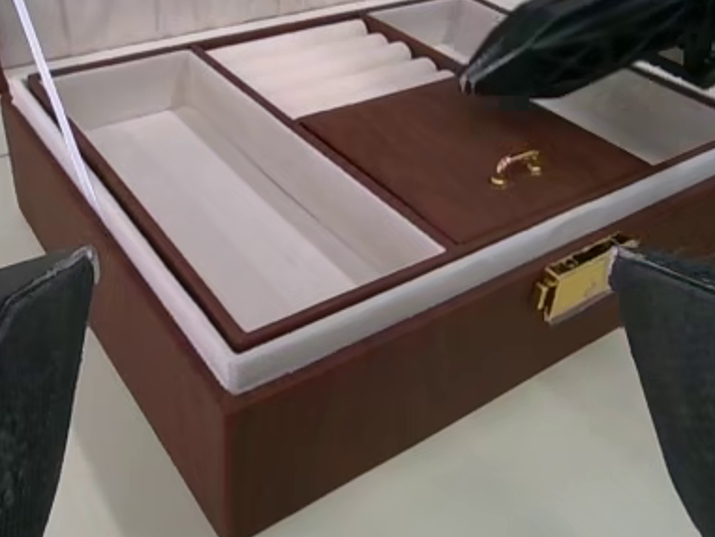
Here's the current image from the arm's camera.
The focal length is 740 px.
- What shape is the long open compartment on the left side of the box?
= It is a long rectangle.
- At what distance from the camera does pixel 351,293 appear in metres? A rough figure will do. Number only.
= 0.17
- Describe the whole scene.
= An open brown box with a pale lining sits on a light surface, with a gold-coloured clasp on its front. Inside are empty compartments, a row of padded rolls and a brown lid with a small gold-coloured handle. Dark gripper fingers show at the left and right edges, and another dark mechanical part reaches in from the upper right.
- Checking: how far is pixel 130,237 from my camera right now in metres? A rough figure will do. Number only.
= 0.18
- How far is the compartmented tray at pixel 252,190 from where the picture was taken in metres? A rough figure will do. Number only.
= 0.24
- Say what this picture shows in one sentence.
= The picture shows an open brown jewellery-style box with pale-lined compartments, seen from between dark gripper fingers.
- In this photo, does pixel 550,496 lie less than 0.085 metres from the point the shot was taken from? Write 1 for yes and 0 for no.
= 0
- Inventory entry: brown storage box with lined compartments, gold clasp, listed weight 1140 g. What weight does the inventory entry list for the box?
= The entry lists a weight of 1140 g.
